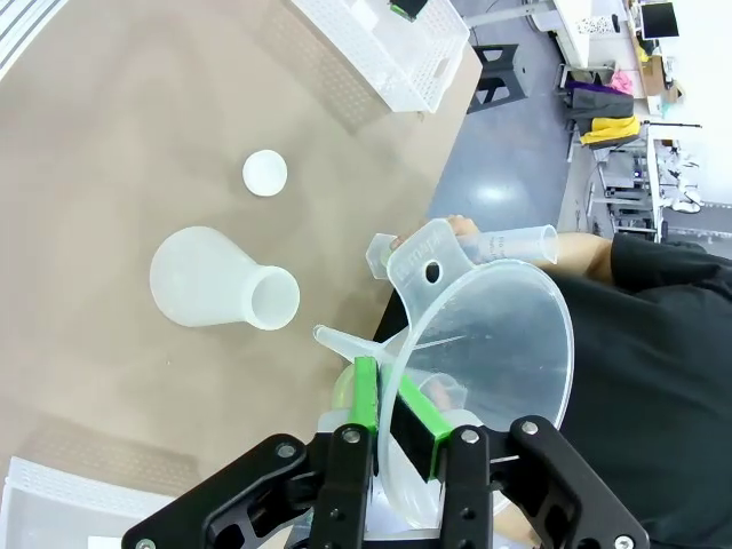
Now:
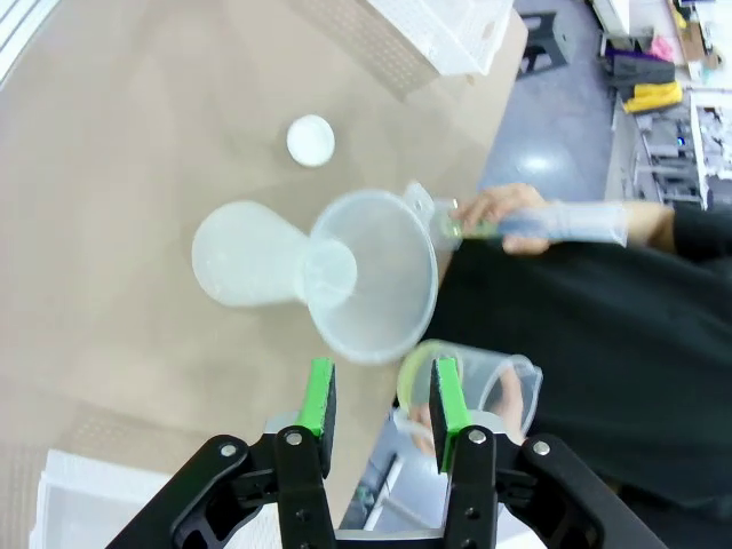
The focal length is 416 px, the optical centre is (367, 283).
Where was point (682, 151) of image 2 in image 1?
[637, 183]
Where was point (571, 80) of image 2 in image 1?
[529, 112]
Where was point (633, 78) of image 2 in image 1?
[591, 111]
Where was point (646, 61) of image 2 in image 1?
[605, 94]
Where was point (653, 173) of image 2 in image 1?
[608, 204]
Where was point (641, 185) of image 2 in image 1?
[595, 217]
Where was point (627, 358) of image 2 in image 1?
hidden
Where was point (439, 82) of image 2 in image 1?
[390, 119]
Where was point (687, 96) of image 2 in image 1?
[645, 129]
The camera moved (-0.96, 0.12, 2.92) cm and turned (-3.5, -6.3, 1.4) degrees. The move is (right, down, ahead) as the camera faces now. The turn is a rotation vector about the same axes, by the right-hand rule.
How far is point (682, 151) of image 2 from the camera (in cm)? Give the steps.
In image 1: (637, 183)
Lens distortion: too large to triangulate
Estimated depth ≈ 364.7 cm
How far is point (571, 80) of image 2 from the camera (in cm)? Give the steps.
In image 1: (529, 112)
Lens distortion: too large to triangulate
Estimated depth ≈ 250.0 cm
